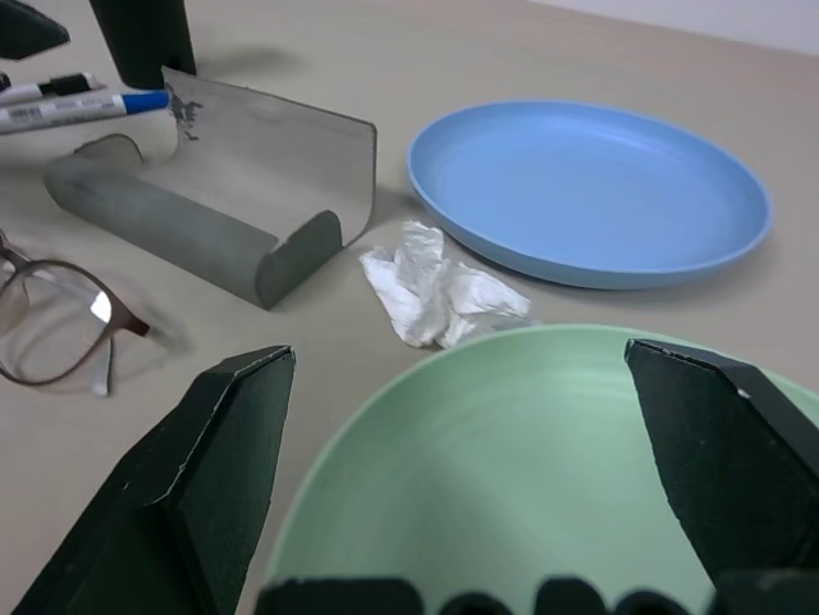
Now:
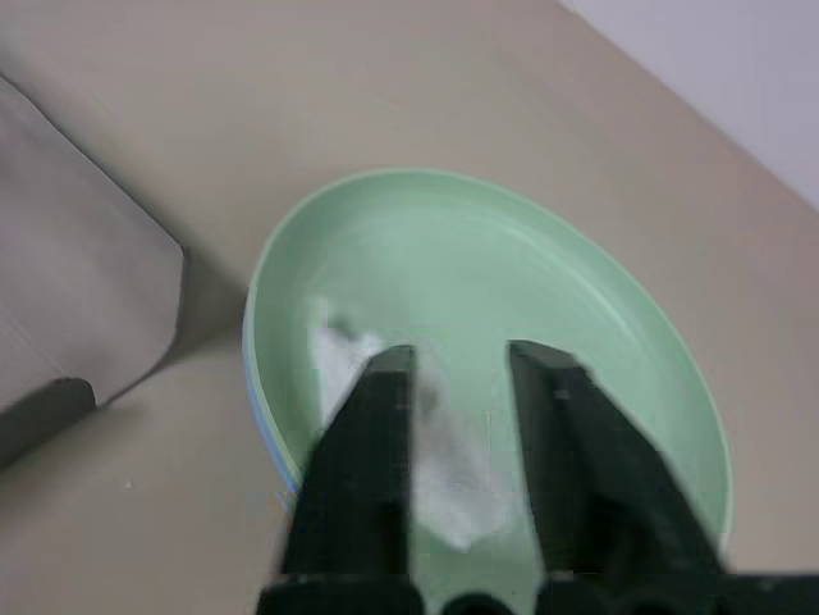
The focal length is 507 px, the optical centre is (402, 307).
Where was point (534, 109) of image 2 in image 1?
[535, 42]
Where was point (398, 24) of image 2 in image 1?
[411, 30]
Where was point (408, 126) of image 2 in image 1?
[437, 75]
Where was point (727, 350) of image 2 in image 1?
[761, 130]
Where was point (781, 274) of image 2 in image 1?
[816, 76]
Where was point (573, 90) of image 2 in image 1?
[567, 23]
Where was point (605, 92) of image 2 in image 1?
[598, 17]
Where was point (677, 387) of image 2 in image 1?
[702, 144]
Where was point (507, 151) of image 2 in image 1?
[519, 69]
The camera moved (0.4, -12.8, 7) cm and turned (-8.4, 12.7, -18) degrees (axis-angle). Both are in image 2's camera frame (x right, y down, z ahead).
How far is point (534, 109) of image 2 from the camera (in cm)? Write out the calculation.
In image 1: (535, 42)
Lens distortion: small
Corrected for the turn = (535, 42) rotated by (8.4, -12.7, 18) degrees = (516, -2)
Disparity in y = -2 − 109 = -111 px
Pixels from centre = -2 − 307 = -309 px
Depth = (focal length × move down − pixels from centre × move ahead) / disparity = (507 × (-12.8) − (-309) × 7) / (-111) = (-6489.6 − (-2163)) / (-111) = -4326.6 / (-111) = 39.0 cm
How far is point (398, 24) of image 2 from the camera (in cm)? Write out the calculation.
In image 1: (411, 30)
Lens distortion: small
Corrected for the turn = (411, 30) rotated by (8.4, -12.7, 18) degrees = (402, -75)
Disparity in y = -75 − 24 = -99 px
Pixels from centre = -75 − 307 = -382 px
Depth = (focal length × move down − pixels from centre × move ahead) / disparity = (507 × (-12.8) − (-382) × 7) / (-99) = (-6489.6 − (-2674)) / (-99) = -3815.6 / (-99) = 38.5 cm
